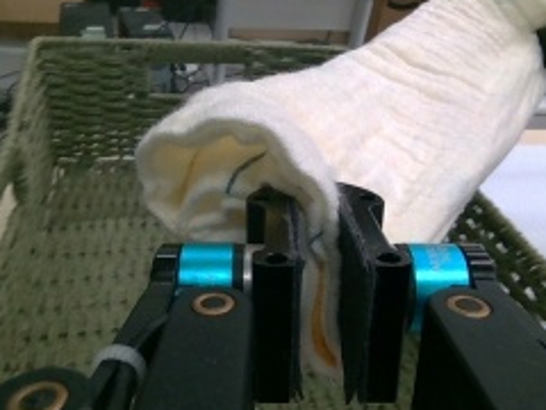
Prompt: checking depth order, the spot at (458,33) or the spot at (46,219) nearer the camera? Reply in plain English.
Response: Between the spot at (458,33) and the spot at (46,219), the one more in the foreground is the spot at (458,33).

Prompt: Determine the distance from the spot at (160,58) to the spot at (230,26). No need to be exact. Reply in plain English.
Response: Going straight from the spot at (160,58) to the spot at (230,26) covers 162cm.

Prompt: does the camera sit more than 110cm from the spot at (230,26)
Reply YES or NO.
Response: YES

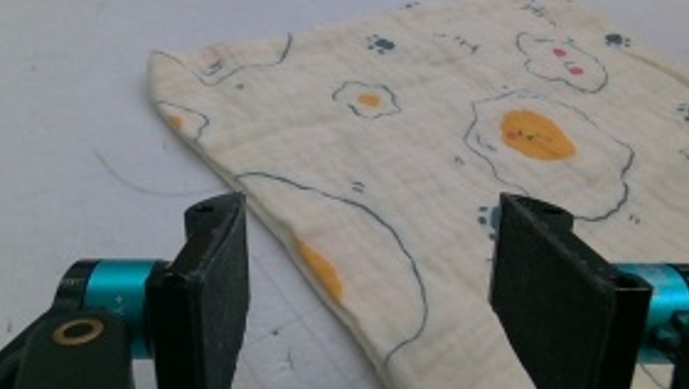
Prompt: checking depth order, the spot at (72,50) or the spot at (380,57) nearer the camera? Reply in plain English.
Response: Between the spot at (72,50) and the spot at (380,57), the one more in the foreground is the spot at (72,50).

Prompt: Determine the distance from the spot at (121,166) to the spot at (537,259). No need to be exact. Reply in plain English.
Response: Going straight from the spot at (121,166) to the spot at (537,259) covers 15cm.

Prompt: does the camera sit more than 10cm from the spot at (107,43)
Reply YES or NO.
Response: YES

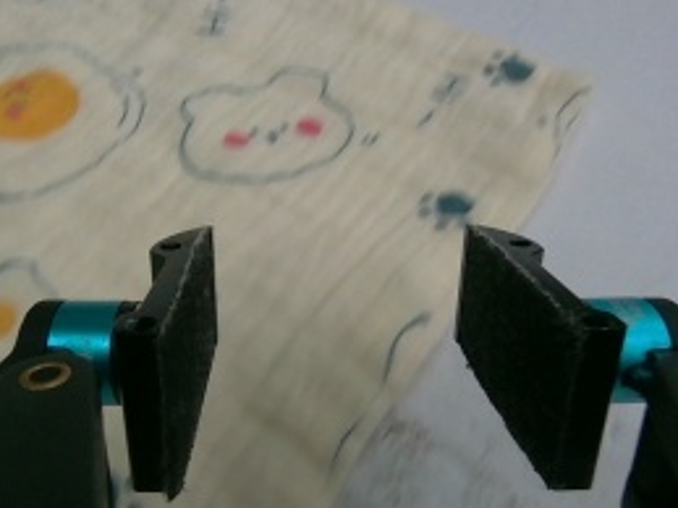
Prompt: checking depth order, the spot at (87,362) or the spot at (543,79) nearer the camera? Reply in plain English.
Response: Between the spot at (87,362) and the spot at (543,79), the one more in the foreground is the spot at (87,362).

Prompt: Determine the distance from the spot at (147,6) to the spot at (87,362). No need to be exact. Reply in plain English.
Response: Going straight from the spot at (147,6) to the spot at (87,362) covers 19cm.

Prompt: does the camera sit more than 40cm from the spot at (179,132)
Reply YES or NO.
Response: NO

